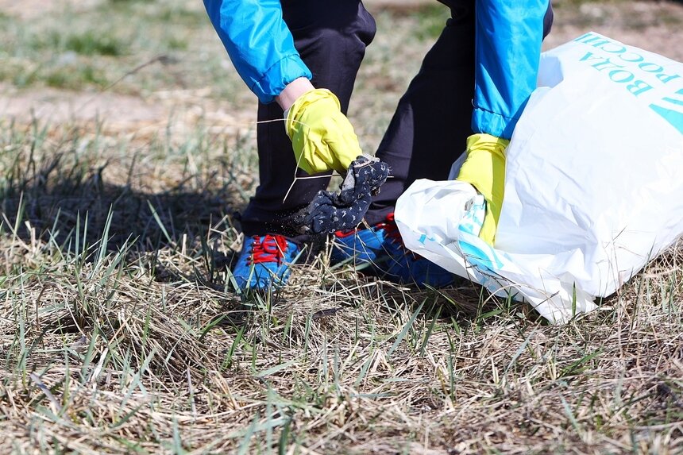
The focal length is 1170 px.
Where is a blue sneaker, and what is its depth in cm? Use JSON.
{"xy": [387, 255], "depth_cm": 195.5}
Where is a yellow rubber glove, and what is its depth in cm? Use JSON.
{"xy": [486, 177], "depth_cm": 176.1}
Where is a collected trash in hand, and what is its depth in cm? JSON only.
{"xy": [346, 198], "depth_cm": 165.1}
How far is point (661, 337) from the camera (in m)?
1.668
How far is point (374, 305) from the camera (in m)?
1.834
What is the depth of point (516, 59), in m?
1.758
